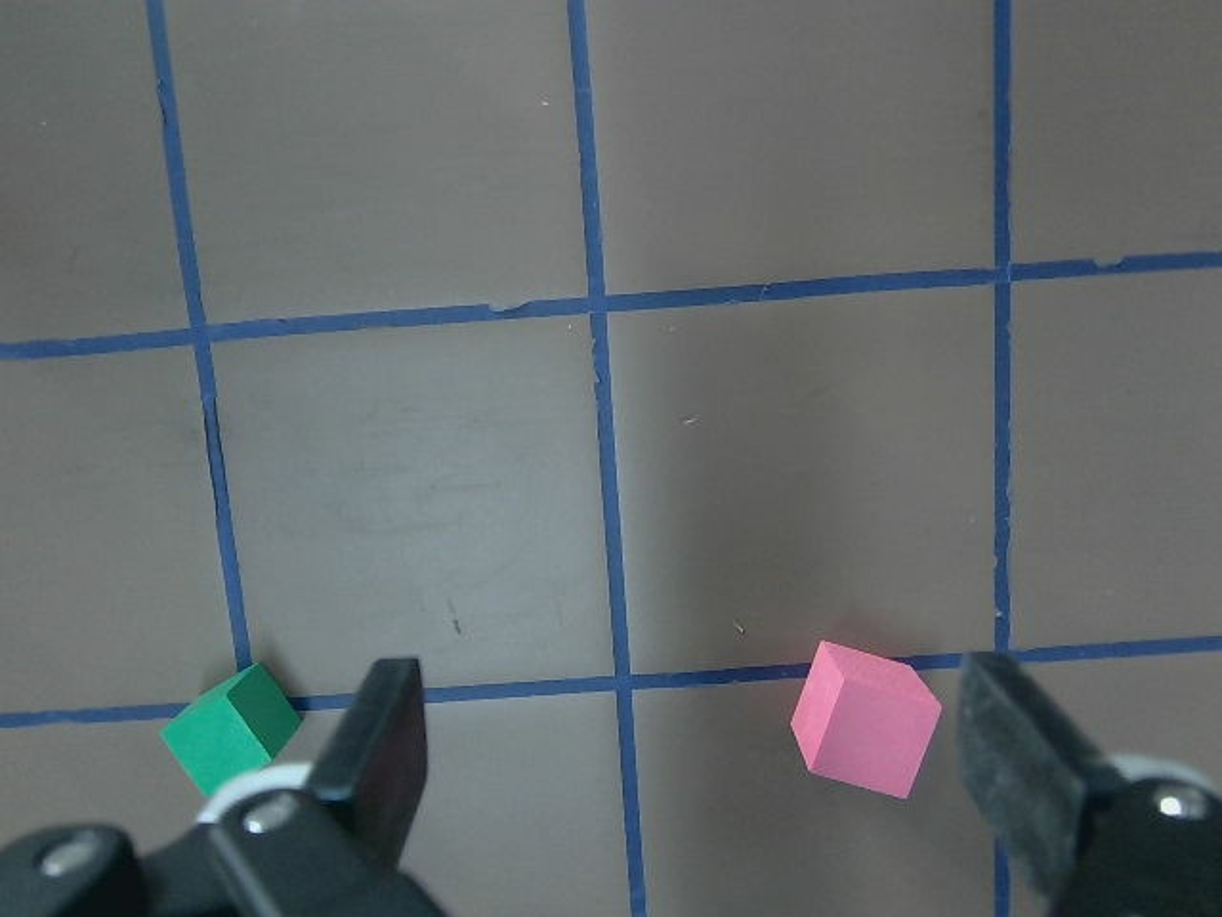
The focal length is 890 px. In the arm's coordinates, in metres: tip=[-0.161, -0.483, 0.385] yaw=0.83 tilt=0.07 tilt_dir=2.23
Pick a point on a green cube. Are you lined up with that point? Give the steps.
Green cube: pixel (231, 723)
Going straight down, the gripper lands at: (653, 433)
Gap right in the picture ≈ -0.247 m
Gap up in the picture ≈ -0.160 m
Picture right, in the arm's axes = (cos(yaw), sin(yaw)) = (cos(0.83), sin(0.83)) = (0.675, 0.738)
Picture up, in the arm's axes = (-sin(yaw), cos(yaw)) = (-0.738, 0.675)
Move = gap right · picture right + gap up · picture up = -0.247 · (0.675, 0.738) + (-0.160) · (-0.738, 0.675) = (-0.049, -0.290) m
Goal = tip + move = (-0.161, -0.483) + (-0.049, -0.290) = (-0.210, -0.773) m
Length of the move = √((-0.049)² + (-0.290)²) = 0.294 m
Lined up (within 0.02 m)? 0.294 ≥ 0.02, so no
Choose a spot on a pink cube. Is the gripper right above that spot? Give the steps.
Pink cube: pixel (865, 715)
Going straight down, the gripper lands at: (653, 433)
Gap right in the picture ≈ 0.115 m
Gap up in the picture ≈ -0.152 m
Picture right, in the arm's axes = (cos(yaw), sin(yaw)) = (cos(0.83), sin(0.83)) = (0.675, 0.738)
Picture up, in the arm's axes = (-sin(yaw), cos(yaw)) = (-0.738, 0.675)
Move = gap right · picture right + gap up · picture up = 0.115 · (0.675, 0.738) + (-0.152) · (-0.738, 0.675) = (0.190, -0.018) m
Goal = tip + move = (-0.161, -0.483) + (0.190, -0.018) = (0.029, -0.501) m
Length of the move = √(0.190² + (-0.018)²) = 0.191 m
Lined up (within 0.02 m)? 0.191 ≥ 0.02, so no
